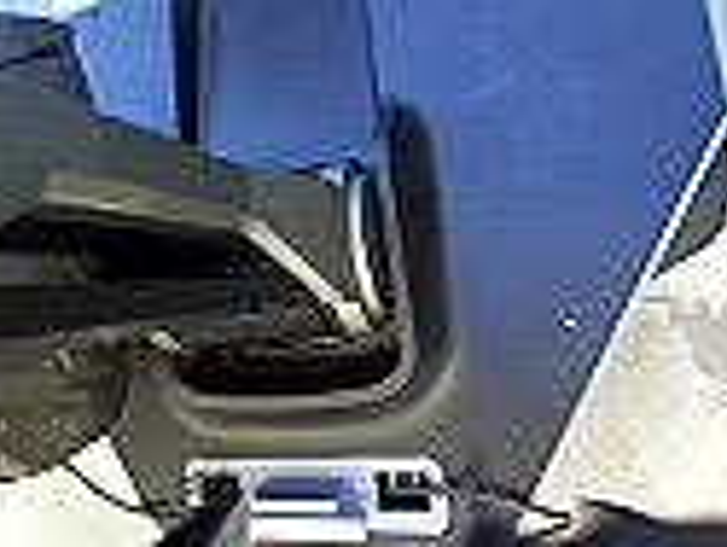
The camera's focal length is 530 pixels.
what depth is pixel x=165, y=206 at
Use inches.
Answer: 8 inches
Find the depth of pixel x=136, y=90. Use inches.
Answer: 20 inches
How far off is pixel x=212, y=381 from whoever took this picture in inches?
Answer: 17 inches
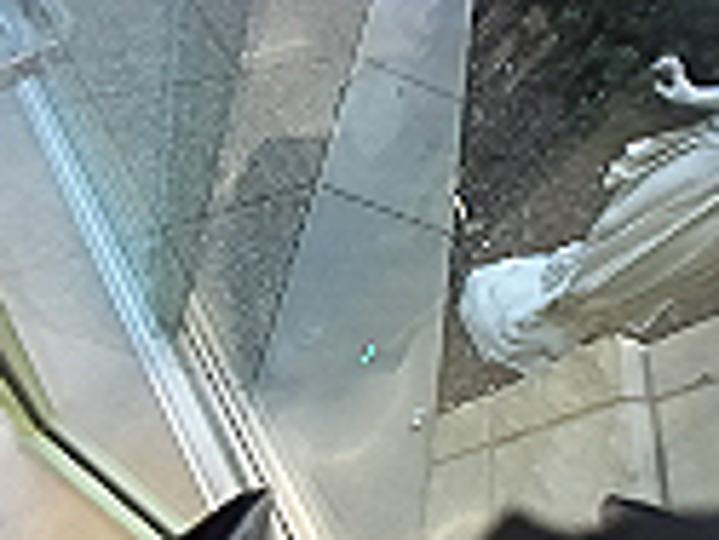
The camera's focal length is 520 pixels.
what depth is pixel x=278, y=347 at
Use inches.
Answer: 47 inches
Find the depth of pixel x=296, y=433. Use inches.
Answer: 49 inches
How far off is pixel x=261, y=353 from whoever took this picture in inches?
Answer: 47 inches
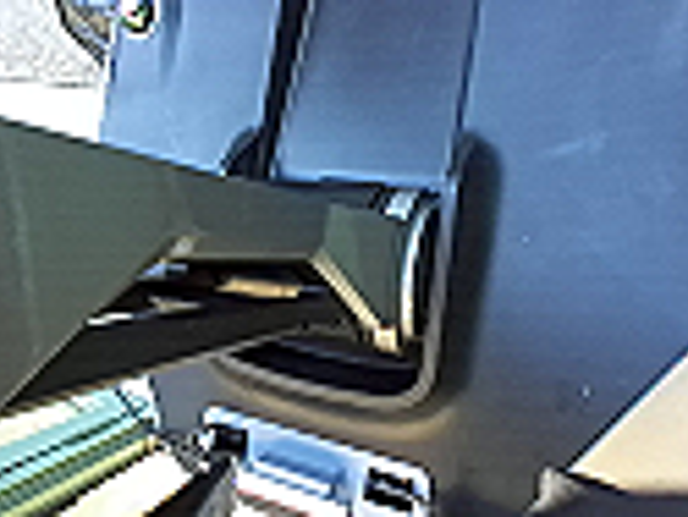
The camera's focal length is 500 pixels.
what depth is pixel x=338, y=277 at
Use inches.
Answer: 11 inches
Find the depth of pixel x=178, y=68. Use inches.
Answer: 21 inches
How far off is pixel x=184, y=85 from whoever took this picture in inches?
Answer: 21 inches
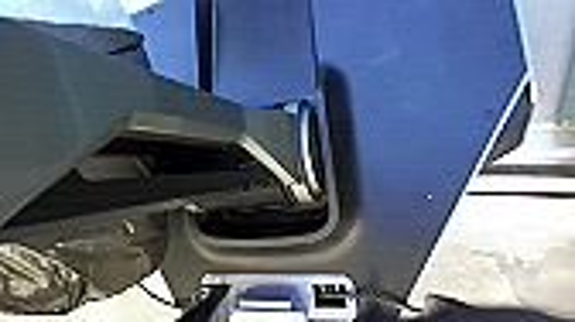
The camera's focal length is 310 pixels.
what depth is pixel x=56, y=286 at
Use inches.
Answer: 11 inches
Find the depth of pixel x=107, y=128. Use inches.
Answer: 5 inches
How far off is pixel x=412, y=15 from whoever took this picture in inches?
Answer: 15 inches
